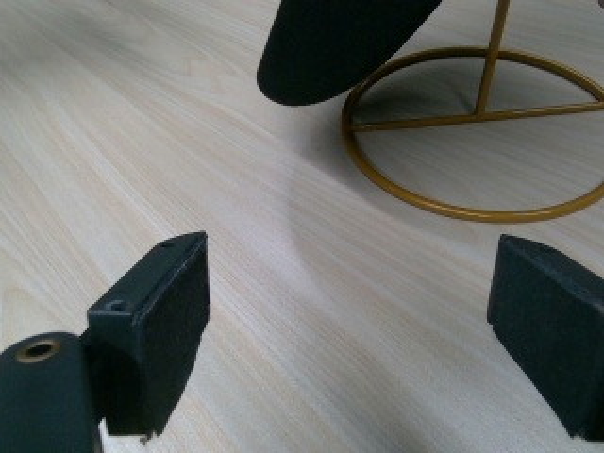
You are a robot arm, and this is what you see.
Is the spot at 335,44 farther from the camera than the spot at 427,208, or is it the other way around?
spot at 427,208

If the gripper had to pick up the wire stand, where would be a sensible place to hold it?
Grip it gently by its thin upright rod, keeping clear of the dark object next to it.

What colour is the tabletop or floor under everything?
Pale beige-grey

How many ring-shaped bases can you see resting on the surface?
There is one ring-shaped base.

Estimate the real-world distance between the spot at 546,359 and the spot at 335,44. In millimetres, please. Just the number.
106

